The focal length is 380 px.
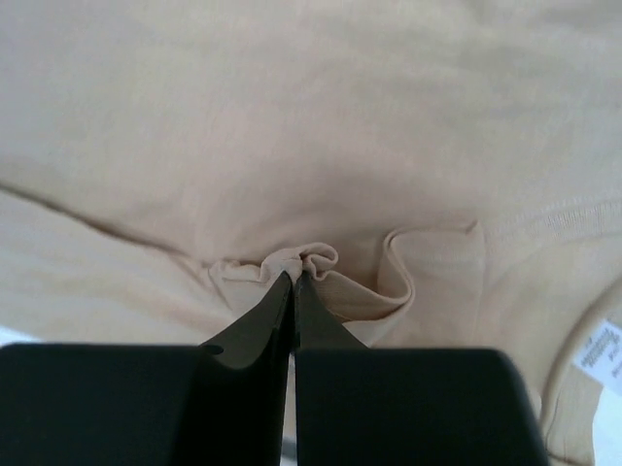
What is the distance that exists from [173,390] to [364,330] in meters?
0.170

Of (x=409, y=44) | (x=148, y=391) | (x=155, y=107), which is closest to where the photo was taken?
(x=148, y=391)

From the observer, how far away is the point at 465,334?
206mm

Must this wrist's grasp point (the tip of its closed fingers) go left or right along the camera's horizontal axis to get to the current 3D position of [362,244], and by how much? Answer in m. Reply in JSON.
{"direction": "right", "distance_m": 0.033}

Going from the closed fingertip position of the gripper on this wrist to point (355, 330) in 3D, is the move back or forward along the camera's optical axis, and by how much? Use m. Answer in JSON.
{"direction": "forward", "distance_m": 0.043}

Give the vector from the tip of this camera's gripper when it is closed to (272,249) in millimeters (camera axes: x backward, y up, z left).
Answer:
(-53, 11, 14)

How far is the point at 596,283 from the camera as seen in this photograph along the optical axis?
187 mm

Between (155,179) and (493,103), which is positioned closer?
(493,103)

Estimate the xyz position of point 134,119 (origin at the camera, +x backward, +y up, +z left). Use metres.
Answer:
(-0.186, 0.059, 0.087)

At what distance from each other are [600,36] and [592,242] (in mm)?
90

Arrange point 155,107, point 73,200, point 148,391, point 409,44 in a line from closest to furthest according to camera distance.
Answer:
1. point 148,391
2. point 409,44
3. point 155,107
4. point 73,200

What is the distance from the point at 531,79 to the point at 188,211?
0.171 meters

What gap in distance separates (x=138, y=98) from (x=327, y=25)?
95mm

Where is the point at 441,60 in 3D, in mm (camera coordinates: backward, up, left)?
(-161, 76, -55)

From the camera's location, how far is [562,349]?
202mm

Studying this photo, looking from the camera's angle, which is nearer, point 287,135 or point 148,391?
point 148,391

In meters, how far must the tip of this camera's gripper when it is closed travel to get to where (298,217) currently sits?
0.052

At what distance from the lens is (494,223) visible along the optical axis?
0.182 m

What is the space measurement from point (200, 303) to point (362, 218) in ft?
0.344

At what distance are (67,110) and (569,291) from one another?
0.881 ft

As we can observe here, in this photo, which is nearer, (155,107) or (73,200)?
(155,107)

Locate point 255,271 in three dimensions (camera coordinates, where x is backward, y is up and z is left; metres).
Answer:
(-0.201, -0.017, 0.030)

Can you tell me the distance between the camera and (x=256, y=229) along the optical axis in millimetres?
199

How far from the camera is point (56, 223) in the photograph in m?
0.212

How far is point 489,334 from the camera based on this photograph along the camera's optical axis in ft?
0.669

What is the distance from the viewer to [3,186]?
0.209 meters

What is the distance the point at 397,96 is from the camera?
0.168 meters
